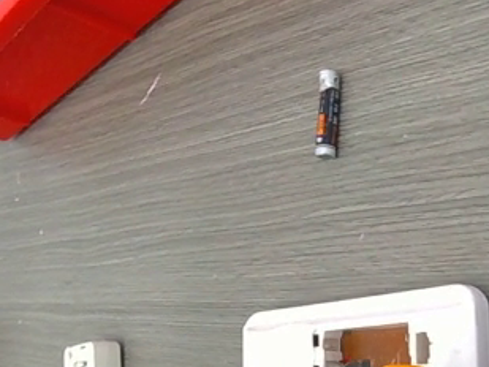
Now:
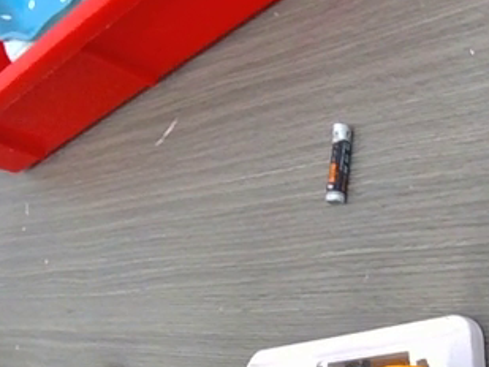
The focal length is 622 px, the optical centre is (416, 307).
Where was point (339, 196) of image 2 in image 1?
[329, 150]
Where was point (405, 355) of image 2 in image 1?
[405, 326]
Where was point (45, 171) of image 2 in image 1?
[33, 137]
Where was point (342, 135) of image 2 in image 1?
[330, 82]
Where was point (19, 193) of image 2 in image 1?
[10, 162]
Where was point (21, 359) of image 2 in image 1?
[24, 333]
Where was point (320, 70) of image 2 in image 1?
[304, 11]
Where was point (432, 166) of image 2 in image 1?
[427, 112]
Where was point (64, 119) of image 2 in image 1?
[45, 81]
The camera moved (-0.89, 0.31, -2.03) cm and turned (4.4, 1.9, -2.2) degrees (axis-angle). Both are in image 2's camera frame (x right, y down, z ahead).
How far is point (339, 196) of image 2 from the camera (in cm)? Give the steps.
Same point in image 1: (329, 150)
Lens distortion: small
Corrected for the turn = (329, 150) rotated by (-4.4, -1.9, 2.2) degrees = (315, 196)
Shift in x = 315 − 339 = -24 px
Pixels from centre = 315 − 416 = -101 px
Depth = (focal length × move right − pixels from centre × move ahead) ÷ shift = (622 × (-0.89) − (-101) × (-2.03)) ÷ (-24) = (-553.58 − 205.03) ÷ (-24) = -758.61 ÷ (-24) = 31.6 cm
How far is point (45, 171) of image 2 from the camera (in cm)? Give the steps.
Same point in image 1: (33, 137)
Lens distortion: too large to triangulate
Depth ≈ 50.8 cm
